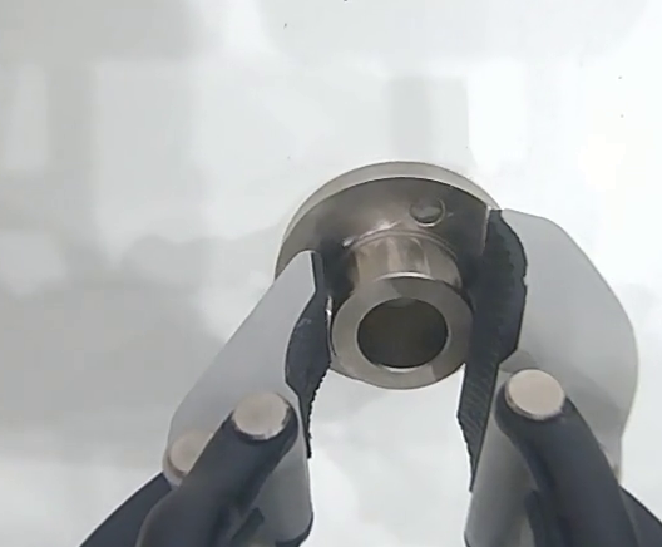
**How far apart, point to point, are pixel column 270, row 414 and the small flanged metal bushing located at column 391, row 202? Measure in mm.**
54 mm.

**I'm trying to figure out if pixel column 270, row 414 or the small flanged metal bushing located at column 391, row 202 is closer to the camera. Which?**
Pixel column 270, row 414.

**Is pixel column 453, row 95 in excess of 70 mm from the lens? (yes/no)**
Yes.

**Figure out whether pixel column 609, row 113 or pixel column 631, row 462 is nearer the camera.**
Pixel column 609, row 113.

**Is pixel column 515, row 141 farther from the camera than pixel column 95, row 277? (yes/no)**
No.

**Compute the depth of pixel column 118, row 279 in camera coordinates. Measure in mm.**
145 mm.

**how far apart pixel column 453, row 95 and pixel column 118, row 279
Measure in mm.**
86 mm.

